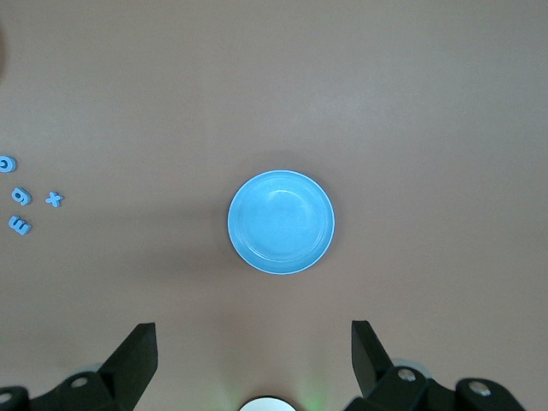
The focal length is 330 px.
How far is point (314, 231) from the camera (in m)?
0.630
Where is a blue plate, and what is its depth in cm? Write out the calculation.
Position in the image: (280, 213)
Edges: (228, 222), (334, 222)
Size in the image = 334 - 228 = 106 px
Actual size ≈ 19.6 cm
Distance = focal length · actual size / size in the image = 330 · 19.6 / 106 = 61.0 cm
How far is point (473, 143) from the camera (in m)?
0.597
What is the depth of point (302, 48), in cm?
58.0
